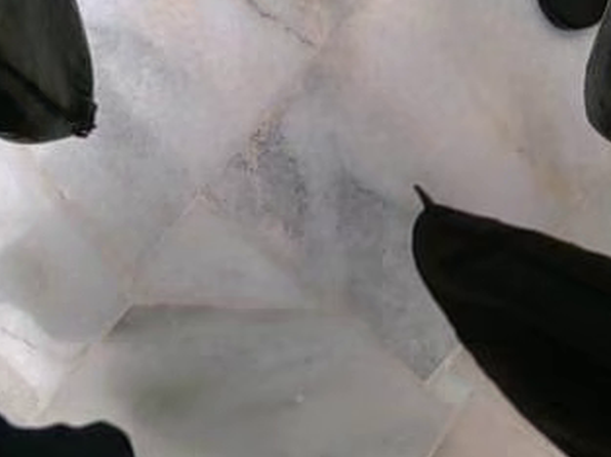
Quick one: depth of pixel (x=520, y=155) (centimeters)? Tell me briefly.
The depth of pixel (x=520, y=155) is 67.6 centimeters.
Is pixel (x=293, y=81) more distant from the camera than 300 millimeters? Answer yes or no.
yes
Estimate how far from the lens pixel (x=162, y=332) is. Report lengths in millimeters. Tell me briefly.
Looking through the camera, pixel (x=162, y=332) is about 659 millimeters away.
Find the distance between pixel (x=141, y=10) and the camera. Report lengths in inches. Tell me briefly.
Seen from the camera, pixel (x=141, y=10) lies at a depth of 24.2 inches.
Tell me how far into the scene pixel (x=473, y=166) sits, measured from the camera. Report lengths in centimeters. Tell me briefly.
The estimated depth of pixel (x=473, y=166) from the camera is 67.2 centimeters.
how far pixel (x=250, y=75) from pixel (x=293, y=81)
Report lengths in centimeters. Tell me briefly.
Pixel (x=293, y=81) lies at a distance from pixel (x=250, y=75) of about 3.6 centimeters.
